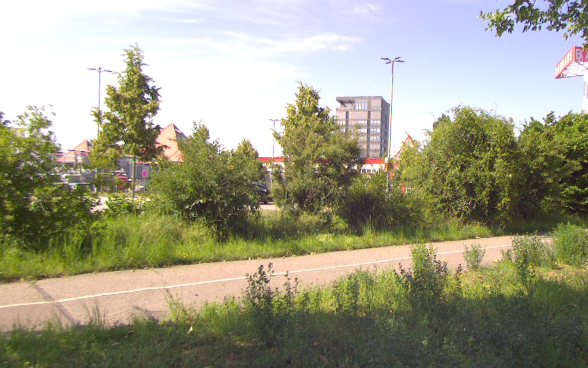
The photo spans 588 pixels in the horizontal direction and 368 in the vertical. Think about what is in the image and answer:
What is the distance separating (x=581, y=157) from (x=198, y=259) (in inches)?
737

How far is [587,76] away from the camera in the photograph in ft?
217

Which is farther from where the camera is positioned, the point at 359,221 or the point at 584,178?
the point at 584,178

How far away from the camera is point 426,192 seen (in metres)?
16.3

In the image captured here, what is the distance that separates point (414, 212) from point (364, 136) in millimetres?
2681

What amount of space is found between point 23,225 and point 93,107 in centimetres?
942

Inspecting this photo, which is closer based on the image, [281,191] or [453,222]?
[281,191]

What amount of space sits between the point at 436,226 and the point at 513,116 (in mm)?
4887

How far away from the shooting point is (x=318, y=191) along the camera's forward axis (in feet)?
43.4

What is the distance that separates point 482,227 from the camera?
1555 cm

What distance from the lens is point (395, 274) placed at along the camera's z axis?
26.6 feet

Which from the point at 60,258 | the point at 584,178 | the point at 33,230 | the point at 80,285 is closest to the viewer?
the point at 80,285

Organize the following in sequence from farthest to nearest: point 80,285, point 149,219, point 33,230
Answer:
point 149,219 → point 33,230 → point 80,285

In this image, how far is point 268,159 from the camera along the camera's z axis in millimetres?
12318

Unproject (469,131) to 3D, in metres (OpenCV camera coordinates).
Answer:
(5.96, -1.70, 16.43)

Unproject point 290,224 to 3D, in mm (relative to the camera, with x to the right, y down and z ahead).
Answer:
(-66, 990, 12681)

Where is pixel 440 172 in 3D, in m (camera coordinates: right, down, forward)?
(5.03, -0.38, 16.57)

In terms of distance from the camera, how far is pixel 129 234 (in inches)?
428

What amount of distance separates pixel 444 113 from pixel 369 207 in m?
4.66

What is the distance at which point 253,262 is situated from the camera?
32.1 ft

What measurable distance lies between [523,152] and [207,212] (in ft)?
47.1

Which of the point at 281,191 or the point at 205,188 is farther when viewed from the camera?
the point at 281,191

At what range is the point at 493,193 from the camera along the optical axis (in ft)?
54.2
